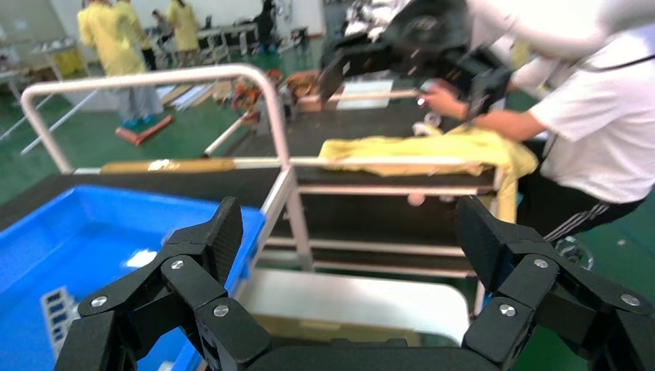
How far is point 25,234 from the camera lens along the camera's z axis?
546 millimetres

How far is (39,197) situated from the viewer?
0.873m

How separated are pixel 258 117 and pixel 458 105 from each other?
37.47 inches

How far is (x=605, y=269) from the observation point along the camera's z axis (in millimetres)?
1571

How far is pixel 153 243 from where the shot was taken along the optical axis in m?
0.591

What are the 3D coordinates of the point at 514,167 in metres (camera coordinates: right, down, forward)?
(0.557, -0.067, 1.002)

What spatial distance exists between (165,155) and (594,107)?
3.711 m

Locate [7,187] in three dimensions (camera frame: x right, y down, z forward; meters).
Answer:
(-3.146, -0.022, 3.269)

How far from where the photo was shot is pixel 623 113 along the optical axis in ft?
2.947

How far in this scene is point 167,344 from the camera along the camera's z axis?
0.425 meters

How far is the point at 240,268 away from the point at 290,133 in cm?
115.9

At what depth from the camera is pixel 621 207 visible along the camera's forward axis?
3.473 ft

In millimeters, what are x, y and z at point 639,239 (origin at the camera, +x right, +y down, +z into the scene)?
(1622, 258, 1735)

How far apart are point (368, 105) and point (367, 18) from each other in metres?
0.421

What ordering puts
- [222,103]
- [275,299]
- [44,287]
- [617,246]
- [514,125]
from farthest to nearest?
[222,103] > [617,246] > [514,125] > [275,299] > [44,287]

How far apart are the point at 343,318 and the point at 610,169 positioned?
0.944m

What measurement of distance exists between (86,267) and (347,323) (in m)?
0.458

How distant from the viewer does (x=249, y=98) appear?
1664 mm

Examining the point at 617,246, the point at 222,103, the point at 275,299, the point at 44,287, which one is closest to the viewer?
the point at 44,287

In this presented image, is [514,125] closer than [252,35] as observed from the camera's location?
Yes

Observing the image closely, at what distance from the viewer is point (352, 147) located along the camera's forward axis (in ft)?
4.080

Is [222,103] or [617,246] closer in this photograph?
[617,246]

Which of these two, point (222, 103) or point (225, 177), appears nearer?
point (225, 177)
